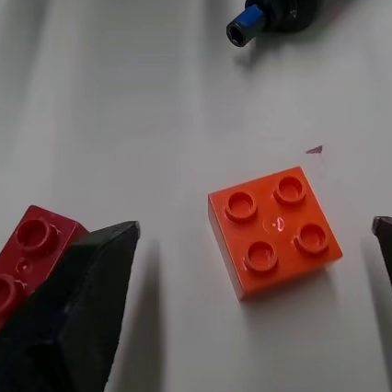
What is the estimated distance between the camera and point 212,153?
0.456ft

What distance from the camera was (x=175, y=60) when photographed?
15.8cm

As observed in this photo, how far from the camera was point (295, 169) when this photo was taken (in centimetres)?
11.2

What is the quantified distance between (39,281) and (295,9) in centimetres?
13.6

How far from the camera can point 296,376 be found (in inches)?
4.16

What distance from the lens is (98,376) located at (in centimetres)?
7.2

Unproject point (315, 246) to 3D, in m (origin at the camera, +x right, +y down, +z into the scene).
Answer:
(0.035, 0.015, 0.102)

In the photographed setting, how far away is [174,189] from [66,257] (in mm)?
63

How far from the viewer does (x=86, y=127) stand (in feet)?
0.481

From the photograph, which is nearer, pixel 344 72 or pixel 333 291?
pixel 333 291

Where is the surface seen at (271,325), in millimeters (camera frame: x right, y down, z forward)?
(24, 41, 112)

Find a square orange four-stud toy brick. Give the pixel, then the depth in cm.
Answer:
[275, 230], 10.5 cm

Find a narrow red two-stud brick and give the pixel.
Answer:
(17, 261)

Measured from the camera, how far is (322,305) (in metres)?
0.113

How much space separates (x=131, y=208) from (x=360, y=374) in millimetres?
92

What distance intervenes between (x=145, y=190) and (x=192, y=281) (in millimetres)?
38

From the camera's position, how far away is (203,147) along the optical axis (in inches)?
5.53

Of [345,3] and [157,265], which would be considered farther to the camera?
[345,3]

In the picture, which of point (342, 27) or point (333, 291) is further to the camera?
point (342, 27)
